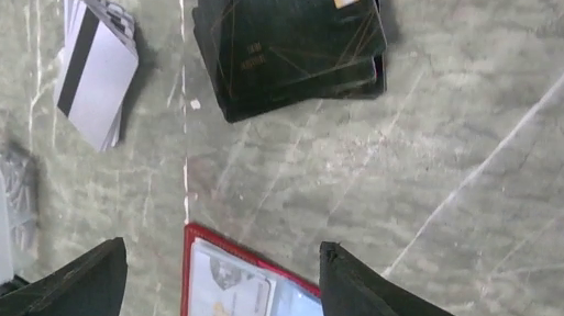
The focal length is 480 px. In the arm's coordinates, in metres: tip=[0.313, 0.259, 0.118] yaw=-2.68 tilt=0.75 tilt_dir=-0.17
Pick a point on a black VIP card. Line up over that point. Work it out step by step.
Black VIP card: pixel (288, 22)
Where the gripper would land: (364, 149)
Error right in the image ≈ -0.037 m
Error up in the image ≈ 0.056 m
Image right, in the arm's axes = (cos(yaw), sin(yaw)) = (cos(-2.68), sin(-2.68)) = (-0.895, -0.445)
Image up, in the arm's axes = (-sin(yaw), cos(yaw)) = (0.445, -0.895)
Move = error right * image right + error up * image up = -0.037 * (-0.895, -0.445) + 0.056 * (0.445, -0.895) = (0.058, -0.034) m
Target = tip + move = (0.313, 0.259) + (0.058, -0.034) = (0.371, 0.225) m
Length of the move = sqrt(0.058^2 + (-0.034)^2) = 0.067 m
Lined up before moving (within 0.02 m)? 0.067 >= 0.02, so no
